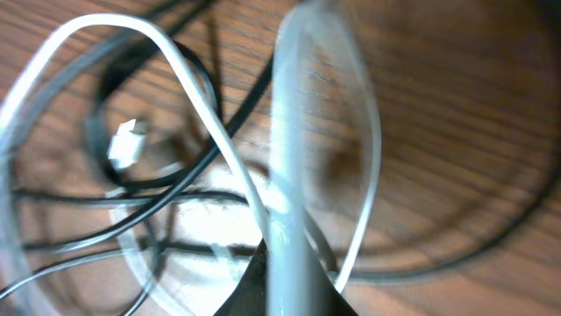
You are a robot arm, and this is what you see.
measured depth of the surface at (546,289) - 11 cm
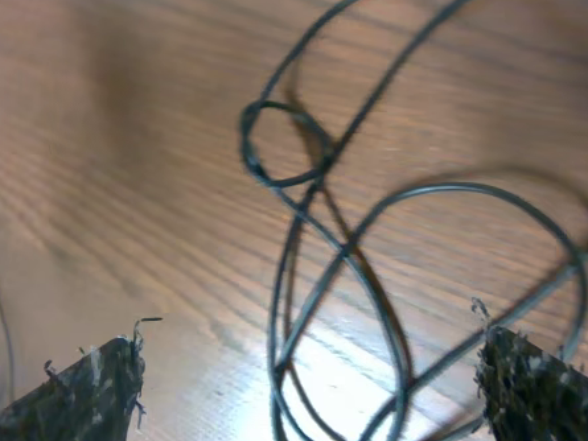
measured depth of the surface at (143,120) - 31 cm
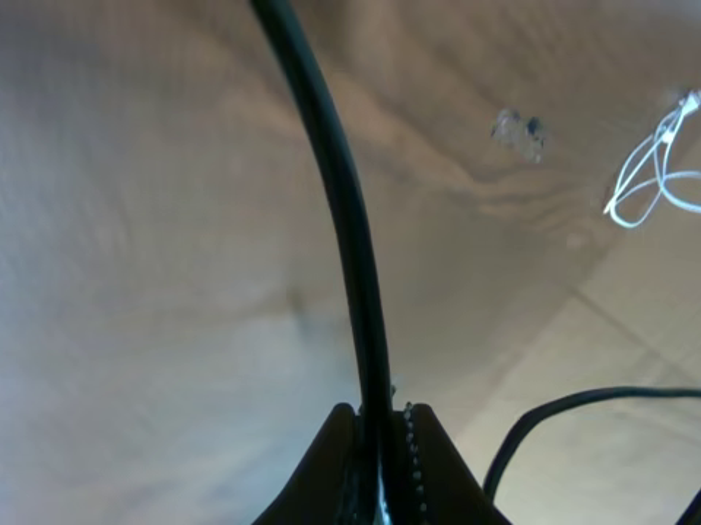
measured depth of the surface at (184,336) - 17 cm
